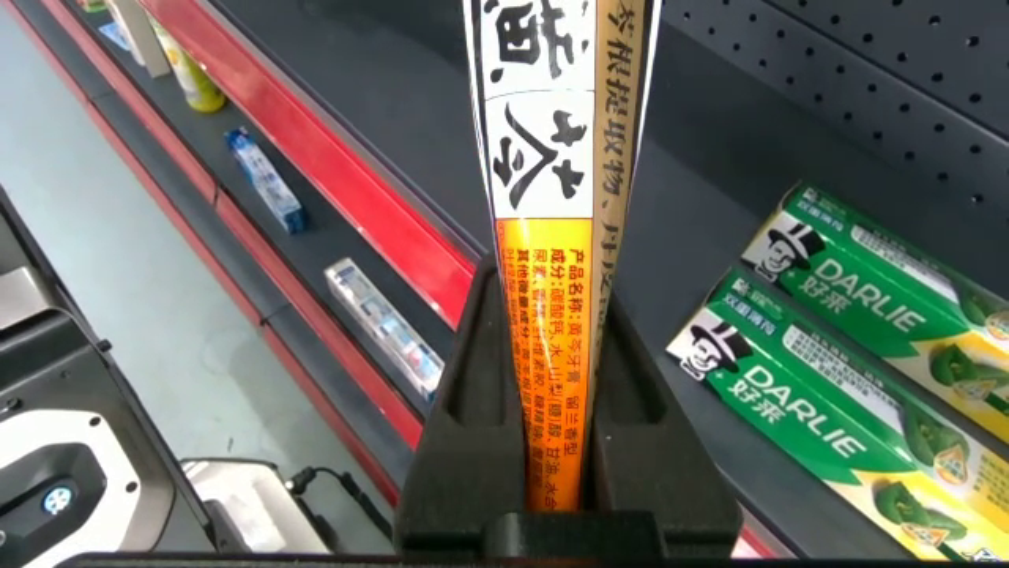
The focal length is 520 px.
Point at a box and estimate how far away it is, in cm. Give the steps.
Location: (814, 392)
Endpoints: (817, 477), (895, 377)
Size in the image = sqrt((895 - 817)^2 + (477 - 377)^2) = 127 px
Actual size ≈ 5.5 cm
Distance from the camera = focal length * actual size / size in the image = 520 * 5.5 / 127 = 22.5 cm
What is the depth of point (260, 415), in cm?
106.7
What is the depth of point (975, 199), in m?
0.337
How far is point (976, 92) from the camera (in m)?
0.307
